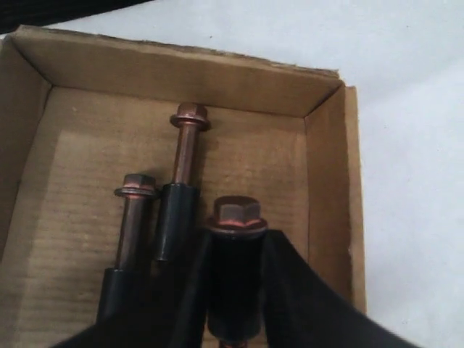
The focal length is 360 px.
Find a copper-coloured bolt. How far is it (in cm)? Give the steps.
Position in the image: (191, 119)
Edges: (190, 103), (190, 180)
Size in pixels = 180 − 103 = 77 px
Real size ≈ 3.8 cm
Depth = focal length × real size / size in pixels = 360 × 3.8 / 77 = 17.8 cm
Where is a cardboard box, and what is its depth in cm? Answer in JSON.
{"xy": [89, 101], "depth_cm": 18.0}
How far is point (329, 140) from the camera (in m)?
0.168
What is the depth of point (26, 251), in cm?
15.8
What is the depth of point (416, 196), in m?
0.195
